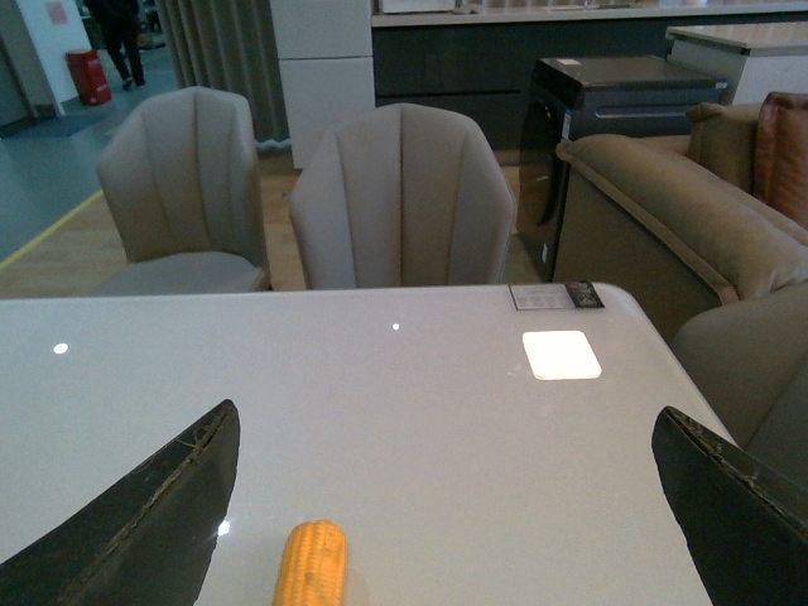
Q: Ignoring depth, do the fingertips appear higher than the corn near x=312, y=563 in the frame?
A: Yes.
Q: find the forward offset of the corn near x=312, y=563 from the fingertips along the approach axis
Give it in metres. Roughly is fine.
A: 0.15 metres more.
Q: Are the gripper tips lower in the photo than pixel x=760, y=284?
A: Yes.
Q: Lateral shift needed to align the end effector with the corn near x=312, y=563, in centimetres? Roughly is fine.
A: Estimate: 8 centimetres to the left.
